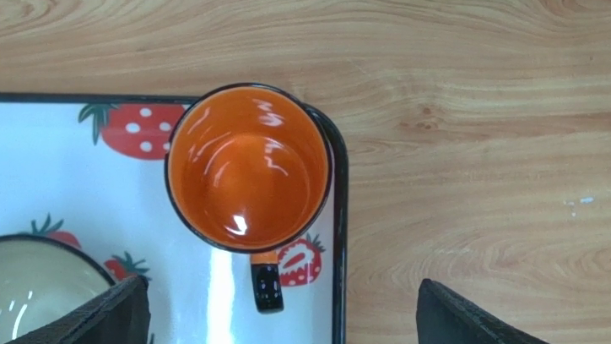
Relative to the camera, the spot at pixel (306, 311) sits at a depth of 357 millimetres.
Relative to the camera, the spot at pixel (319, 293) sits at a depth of 359 millimetres.
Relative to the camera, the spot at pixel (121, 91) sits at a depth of 382 millimetres.
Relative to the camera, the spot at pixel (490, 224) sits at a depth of 376 millimetres.
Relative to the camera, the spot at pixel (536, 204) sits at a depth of 380 millimetres.
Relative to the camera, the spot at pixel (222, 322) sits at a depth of 355 millimetres.
